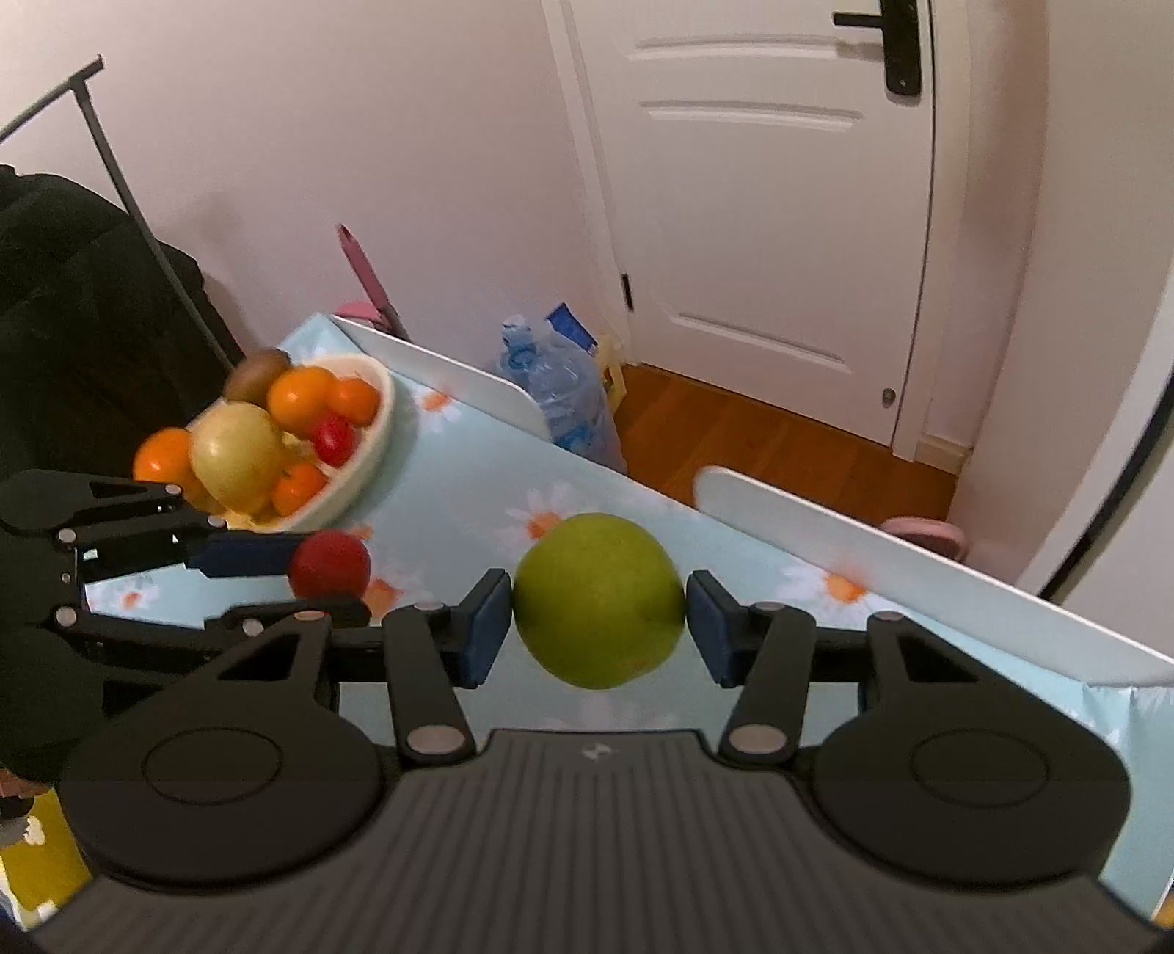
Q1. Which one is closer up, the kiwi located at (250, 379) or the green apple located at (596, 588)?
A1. green apple

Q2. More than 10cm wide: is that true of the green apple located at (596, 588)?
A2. No.

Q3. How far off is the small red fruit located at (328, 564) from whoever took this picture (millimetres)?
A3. 172

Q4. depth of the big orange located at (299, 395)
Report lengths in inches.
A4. 14

